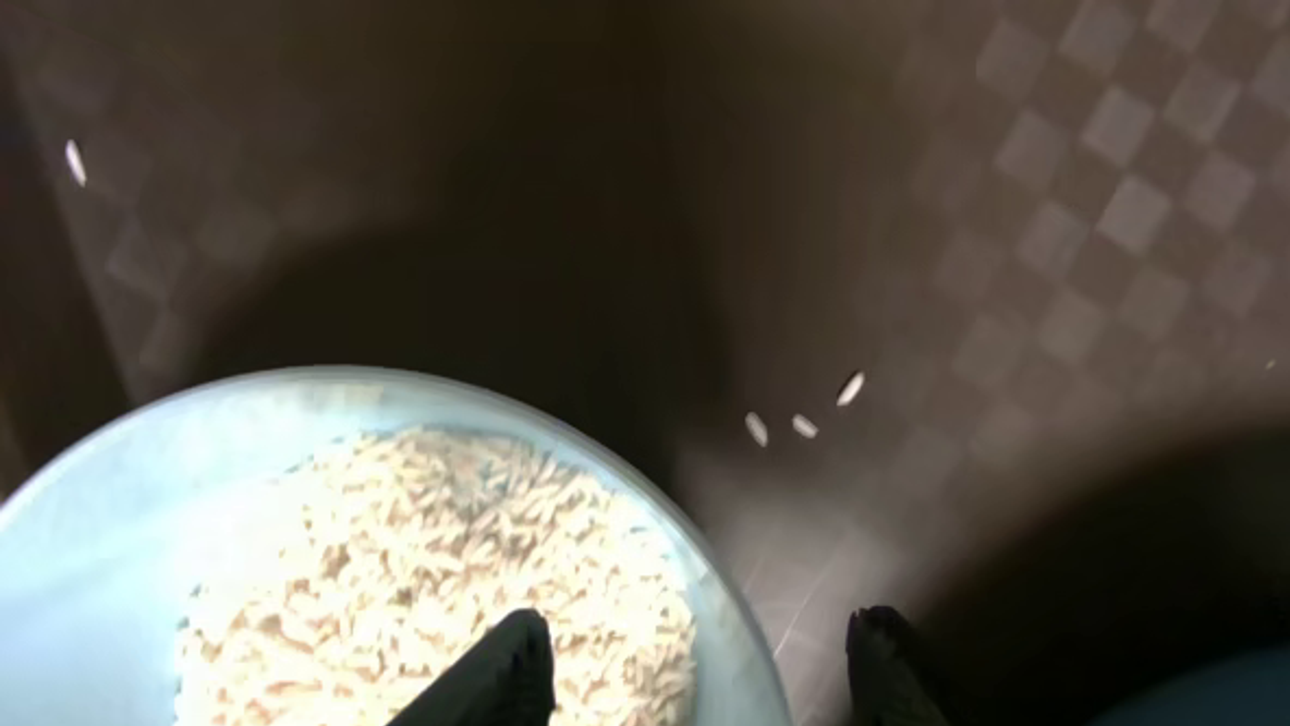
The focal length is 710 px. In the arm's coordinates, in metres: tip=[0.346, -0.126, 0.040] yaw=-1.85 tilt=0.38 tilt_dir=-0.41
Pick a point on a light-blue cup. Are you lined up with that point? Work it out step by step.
Light-blue cup: pixel (118, 524)
Going straight down, the gripper lands at: (686, 557)
Error right in the image ≈ -0.085 m
Error up in the image ≈ 0.013 m
Image right, in the arm's axes = (cos(yaw), sin(yaw)) = (cos(-1.85), sin(-1.85)) = (-0.276, -0.961)
Image up, in the arm's axes = (-sin(yaw), cos(yaw)) = (0.961, -0.276)
Move = error right * image right + error up * image up = -0.085 * (-0.276, -0.961) + 0.013 * (0.961, -0.276) = (0.036, 0.078) m
Target = tip + move = (0.346, -0.126) + (0.036, 0.078) = (0.382, -0.048) m
Length of the move = sqrt(0.036^2 + 0.078^2) = 0.086 m
Lined up (within 0.02 m)? 0.086 >= 0.02, so no
